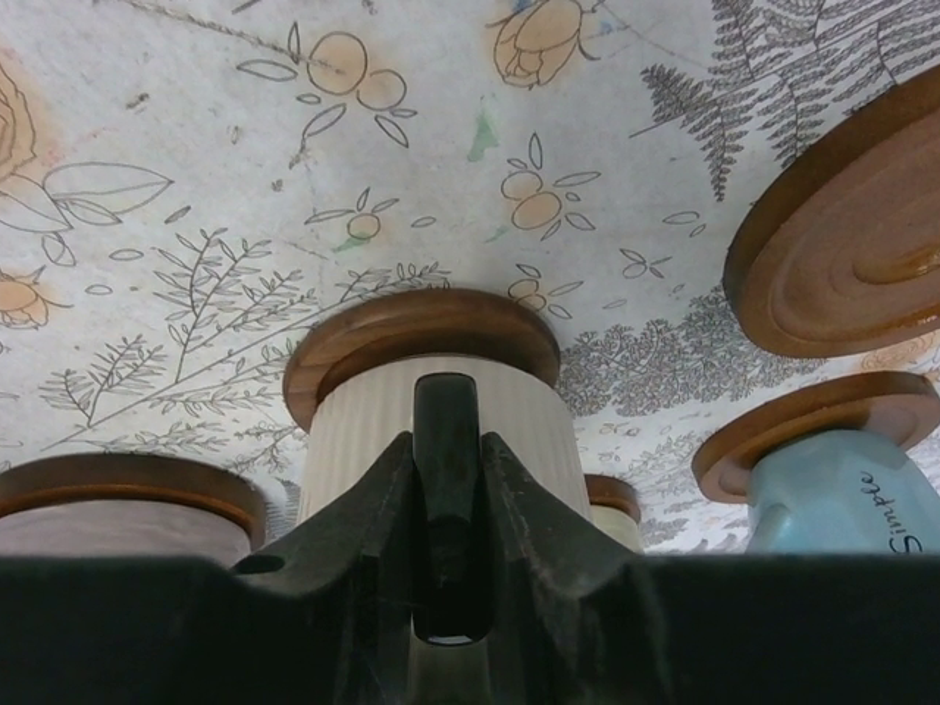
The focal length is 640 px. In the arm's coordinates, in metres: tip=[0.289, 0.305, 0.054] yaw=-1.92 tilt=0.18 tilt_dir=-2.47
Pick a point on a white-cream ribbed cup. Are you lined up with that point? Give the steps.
White-cream ribbed cup: pixel (364, 411)
Where the gripper would land: (425, 304)
Error right in the picture ≈ -0.020 m
Error up in the picture ≈ -0.019 m
Picture right, in the arm's axes = (cos(yaw), sin(yaw)) = (cos(-1.92), sin(-1.92)) = (-0.342, -0.940)
Picture up, in the arm's axes = (-sin(yaw), cos(yaw)) = (0.940, -0.342)
Move = error right * picture right + error up * picture up = -0.020 * (-0.342, -0.940) + (-0.019) * (0.940, -0.342) = (-0.011, 0.025) m
Target = tip + move = (0.289, 0.305) + (-0.011, 0.025) = (0.278, 0.330) m
Distance to move = sqrt((-0.011)^2 + 0.025^2) = 0.027 m
Lined up (within 0.02 m)? 0.027 >= 0.02, so no
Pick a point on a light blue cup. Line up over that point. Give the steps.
Light blue cup: pixel (845, 498)
Where the gripper would land: (425, 304)
Error right in the picture ≈ 0.159 m
Error up in the picture ≈ -0.105 m
Picture right, in the arm's axes = (cos(yaw), sin(yaw)) = (cos(-1.92), sin(-1.92)) = (-0.342, -0.940)
Picture up, in the arm's axes = (-sin(yaw), cos(yaw)) = (0.940, -0.342)
Move = error right * picture right + error up * picture up = 0.159 * (-0.342, -0.940) + (-0.105) * (0.940, -0.342) = (-0.153, -0.114) m
Target = tip + move = (0.289, 0.305) + (-0.153, -0.114) = (0.136, 0.191) m
Distance to move = sqrt((-0.153)^2 + (-0.114)^2) = 0.191 m
Already lined up (within 0.02 m)? 0.191 >= 0.02, so no
